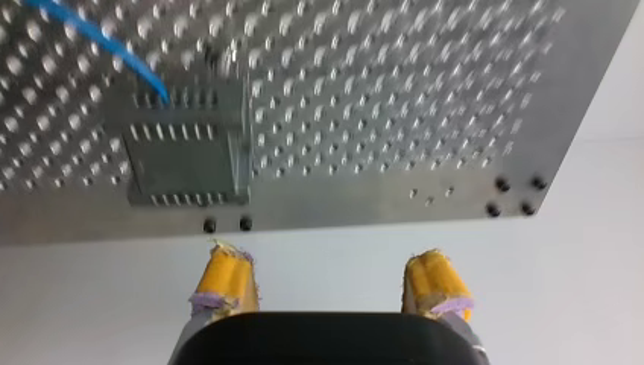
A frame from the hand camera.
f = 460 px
Query: What's the camera's distance to the spot at <331, 210>? Use a full sentence.
Result: In camera coordinates, the spot at <331, 210> has a depth of 0.377 metres.
Query: distance from camera to the spot at <584, 81>? Use a full sentence.
Result: The spot at <584, 81> has a depth from the camera of 0.308 metres.
Query: Looking at this photo, what's the depth of the spot at <44, 304>? Use a full sentence.
Result: The distance between the camera and the spot at <44, 304> comes out to 0.439 metres.
Query: The spot at <603, 315> is how far from the camera? Use a full sentence.
Result: The distance between the camera and the spot at <603, 315> comes out to 0.512 metres.
Query: Work out how far the spot at <44, 304> is from the spot at <584, 81>. Use a full sentence.
Result: The spot at <44, 304> and the spot at <584, 81> sit about 0.495 metres from each other.
Query: If I'm looking through this camera, how far away is the spot at <32, 315>? Use a full sentence.
Result: The spot at <32, 315> lies at roughly 0.450 metres from the camera.
Query: Work out how far the spot at <327, 148> is from the camera's viewpoint. Use a full sentence.
Result: The z-distance from the camera to the spot at <327, 148> is 0.331 metres.
Query: Under 0.13 metres from the camera, the spot at <73, 145>?
Result: no
